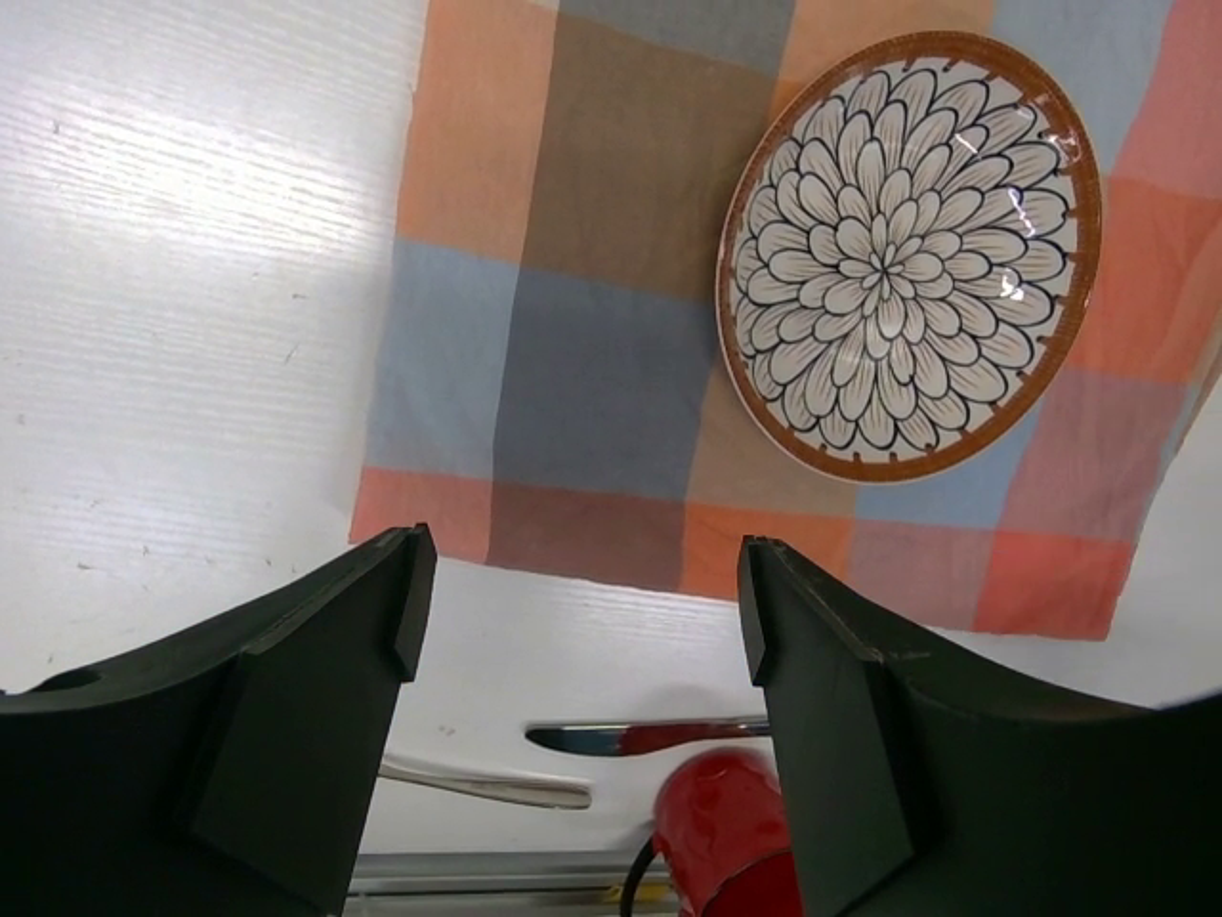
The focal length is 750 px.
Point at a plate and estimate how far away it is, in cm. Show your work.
Pixel: (909, 249)
Edges: (907, 37), (907, 478)
Apparent span = 478 - 37 = 441 px
Actual span ≈ 20.4 cm
Distance from the camera = focal length * actual span / apparent span = 750 * 20.4 / 441 = 34.7 cm
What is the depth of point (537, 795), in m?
0.432
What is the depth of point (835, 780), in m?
0.094
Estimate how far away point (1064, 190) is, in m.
0.365
